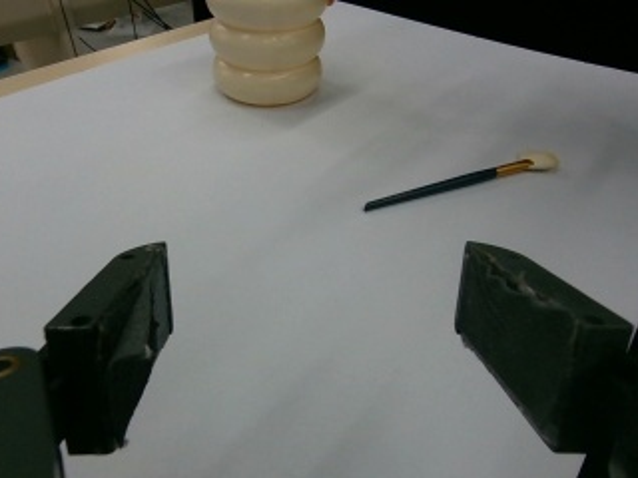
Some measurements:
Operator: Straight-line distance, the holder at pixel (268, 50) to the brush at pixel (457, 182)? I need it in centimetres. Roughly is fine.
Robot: around 18 cm
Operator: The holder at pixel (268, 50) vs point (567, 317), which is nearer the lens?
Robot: point (567, 317)
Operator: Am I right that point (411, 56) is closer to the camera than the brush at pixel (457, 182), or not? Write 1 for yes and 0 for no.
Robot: 0
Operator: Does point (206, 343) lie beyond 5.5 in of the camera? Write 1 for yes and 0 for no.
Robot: 1
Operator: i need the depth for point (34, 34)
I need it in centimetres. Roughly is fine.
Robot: around 144 cm
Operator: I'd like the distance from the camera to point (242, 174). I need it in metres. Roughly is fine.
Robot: around 0.32 m
